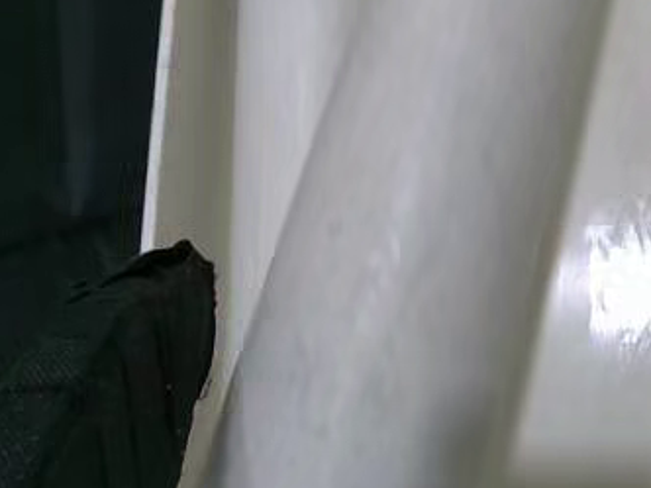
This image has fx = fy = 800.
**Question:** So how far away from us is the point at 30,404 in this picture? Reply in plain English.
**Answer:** The depth is 7.1 cm.

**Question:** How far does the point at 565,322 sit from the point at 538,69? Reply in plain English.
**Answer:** My estimate is 4.8 cm.

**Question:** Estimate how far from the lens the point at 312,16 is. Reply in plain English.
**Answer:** 13.7 cm from the camera.

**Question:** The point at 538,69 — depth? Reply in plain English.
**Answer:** Depth: 12.4 cm.

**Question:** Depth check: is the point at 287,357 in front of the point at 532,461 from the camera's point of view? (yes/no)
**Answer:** Yes

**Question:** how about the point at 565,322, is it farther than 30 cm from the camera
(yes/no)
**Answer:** No

